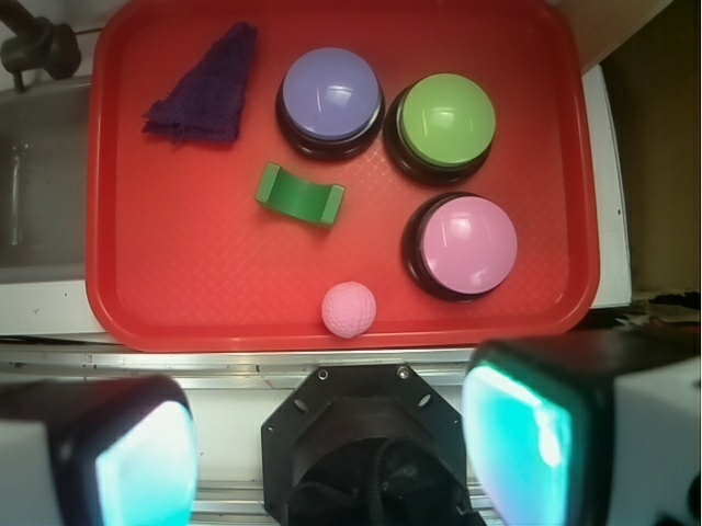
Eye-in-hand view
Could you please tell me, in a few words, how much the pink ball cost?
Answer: Sorry, the photo can't show that.
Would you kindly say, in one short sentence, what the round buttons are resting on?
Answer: The buttons are resting on a red tray with rounded corners.
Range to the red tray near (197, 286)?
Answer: about 300 millimeters
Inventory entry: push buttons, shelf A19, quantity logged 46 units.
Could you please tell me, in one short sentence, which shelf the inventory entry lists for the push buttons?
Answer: The entry lists the push buttons on shelf A19.
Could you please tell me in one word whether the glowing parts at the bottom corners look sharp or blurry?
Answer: Blurry.
